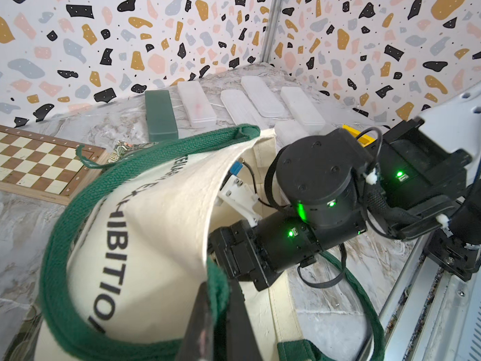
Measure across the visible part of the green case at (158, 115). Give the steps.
Actual span ≈ 6.7 cm
Edge pixels: (146, 117), (173, 113)
Apparent span = √((173 − 146)² + (117 − 113)²) = 27 px
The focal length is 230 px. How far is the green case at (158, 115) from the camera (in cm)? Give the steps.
Depth = focal length × actual span ÷ apparent span = 230 × 6.7 ÷ 27 = 57.1 cm
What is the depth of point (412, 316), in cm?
35.7
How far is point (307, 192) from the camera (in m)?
0.180
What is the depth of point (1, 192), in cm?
40.4
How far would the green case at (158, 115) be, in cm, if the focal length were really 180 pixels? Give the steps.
Depth = focal length × actual span ÷ apparent span = 180 × 6.7 ÷ 27 = 44.7 cm
